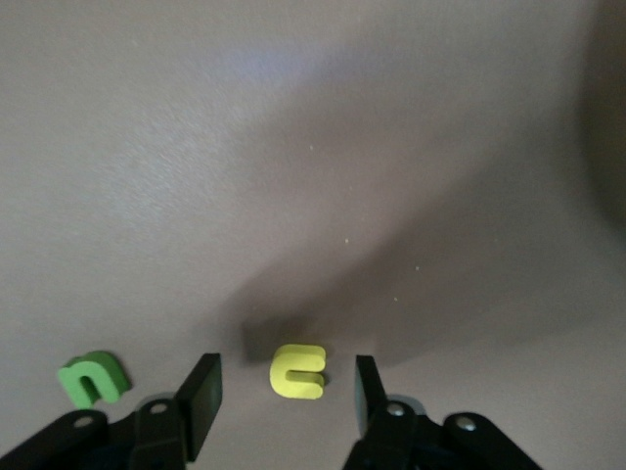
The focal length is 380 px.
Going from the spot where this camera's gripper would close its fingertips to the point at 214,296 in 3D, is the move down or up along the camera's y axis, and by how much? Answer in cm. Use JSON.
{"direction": "up", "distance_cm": 3.3}

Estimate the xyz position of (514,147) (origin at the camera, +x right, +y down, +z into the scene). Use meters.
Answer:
(0.078, -0.035, 0.147)

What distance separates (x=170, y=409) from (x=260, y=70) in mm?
121

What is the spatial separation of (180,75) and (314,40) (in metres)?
0.053

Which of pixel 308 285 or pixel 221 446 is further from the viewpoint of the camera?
pixel 221 446

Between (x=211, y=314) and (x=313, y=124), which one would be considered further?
(x=211, y=314)

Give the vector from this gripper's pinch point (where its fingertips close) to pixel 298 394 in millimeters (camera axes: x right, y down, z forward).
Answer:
(3, 11, 5)

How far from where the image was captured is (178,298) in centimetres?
16.8

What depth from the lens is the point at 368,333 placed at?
0.555 feet

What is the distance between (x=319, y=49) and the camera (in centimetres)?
14.0

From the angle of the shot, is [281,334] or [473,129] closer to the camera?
[473,129]

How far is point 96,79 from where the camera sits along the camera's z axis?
0.146 m

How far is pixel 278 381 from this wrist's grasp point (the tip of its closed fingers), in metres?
0.009

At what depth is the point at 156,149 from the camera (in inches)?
5.97

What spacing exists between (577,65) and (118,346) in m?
0.223

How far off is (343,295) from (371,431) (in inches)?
2.68

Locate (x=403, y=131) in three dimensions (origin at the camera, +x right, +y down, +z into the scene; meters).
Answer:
(0.034, -0.041, 0.147)

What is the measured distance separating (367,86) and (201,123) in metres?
0.066

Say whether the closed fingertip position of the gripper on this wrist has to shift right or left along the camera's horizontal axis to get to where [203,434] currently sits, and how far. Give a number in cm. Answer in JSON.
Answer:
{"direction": "left", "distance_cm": 2.9}

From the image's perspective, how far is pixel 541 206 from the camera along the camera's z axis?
152 mm

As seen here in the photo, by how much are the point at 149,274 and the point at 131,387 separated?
6.0 centimetres

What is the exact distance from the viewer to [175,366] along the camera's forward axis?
0.581ft

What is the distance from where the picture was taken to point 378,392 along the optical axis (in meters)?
0.125

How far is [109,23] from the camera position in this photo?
141mm

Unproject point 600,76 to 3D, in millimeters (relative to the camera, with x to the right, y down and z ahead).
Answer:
(105, -59, 139)
